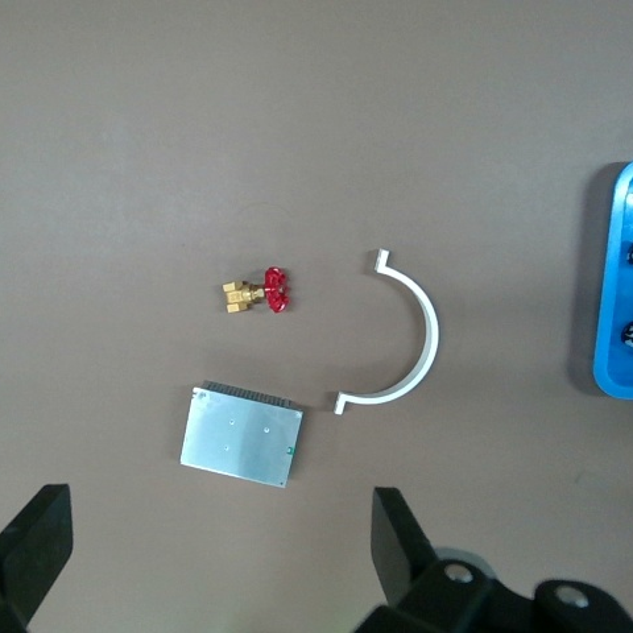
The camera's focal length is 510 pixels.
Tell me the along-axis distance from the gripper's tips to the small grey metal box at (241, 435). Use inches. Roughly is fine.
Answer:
17
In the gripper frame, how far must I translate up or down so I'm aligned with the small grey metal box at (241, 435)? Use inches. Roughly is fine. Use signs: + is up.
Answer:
-4
